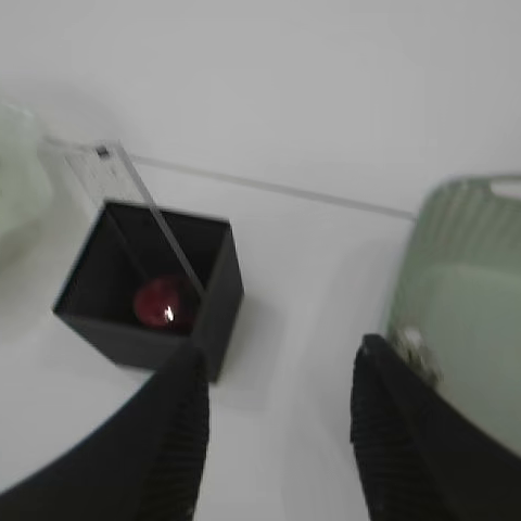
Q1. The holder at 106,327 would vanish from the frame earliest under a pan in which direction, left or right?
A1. right

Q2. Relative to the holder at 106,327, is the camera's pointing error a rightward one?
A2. yes

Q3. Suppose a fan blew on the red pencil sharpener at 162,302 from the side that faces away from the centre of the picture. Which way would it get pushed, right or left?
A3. right

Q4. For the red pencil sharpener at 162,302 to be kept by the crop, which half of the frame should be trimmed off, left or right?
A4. right

